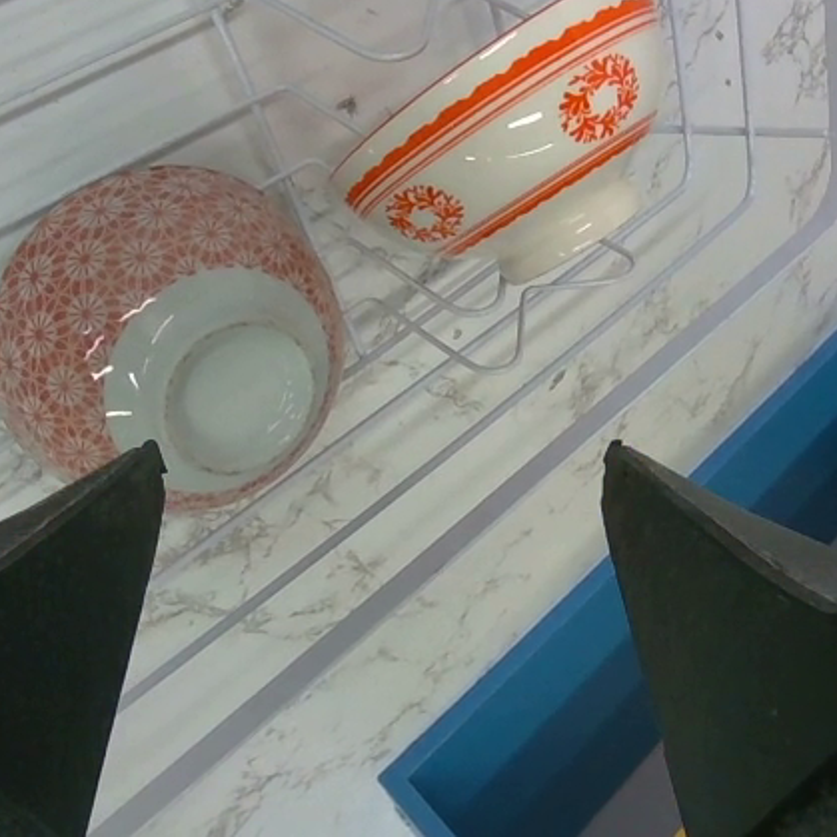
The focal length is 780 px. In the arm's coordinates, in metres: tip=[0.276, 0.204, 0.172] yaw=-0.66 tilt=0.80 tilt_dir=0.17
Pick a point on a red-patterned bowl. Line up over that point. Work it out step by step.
Red-patterned bowl: pixel (164, 312)
Spot straight below the gripper: (212, 363)
Offset right in the image ≈ -0.009 m
Offset up in the image ≈ 0.013 m
Image right, in the arm's axes = (cos(yaw), sin(yaw)) = (cos(-0.66), sin(-0.66)) = (0.790, -0.613)
Image up, in the arm's axes = (-sin(yaw), cos(yaw)) = (0.613, 0.790)
Move = offset right × image right + offset up × image up = -0.009 × (0.790, -0.613) + 0.013 × (0.613, 0.790) = (0.001, 0.016) m
Target = tip + move = (0.276, 0.204) + (0.001, 0.016) = (0.277, 0.220) m
Length of the move = √(0.001² + 0.016²) = 0.016 m
Lined up before the move (within 0.02 m)? 0.016 < 0.02, so yes
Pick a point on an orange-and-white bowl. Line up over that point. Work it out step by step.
Orange-and-white bowl: pixel (498, 166)
Spot straight below the gripper: (212, 363)
Offset right in the image ≈ 0.067 m
Offset up in the image ≈ 0.051 m
Image right, in the arm's axes = (cos(yaw), sin(yaw)) = (cos(-0.66), sin(-0.66)) = (0.790, -0.613)
Image up, in the arm's axes = (-sin(yaw), cos(yaw)) = (0.613, 0.790)
Move = offset right × image right + offset up × image up = 0.067 × (0.790, -0.613) + 0.051 × (0.613, 0.790) = (0.084, -0.001) m
Target = tip + move = (0.276, 0.204) + (0.084, -0.001) = (0.360, 0.203) m
Length of the move = √(0.084² + (-0.001)²) = 0.084 m
Lined up before the move (within 0.02 m)? 0.084 ≥ 0.02, so no
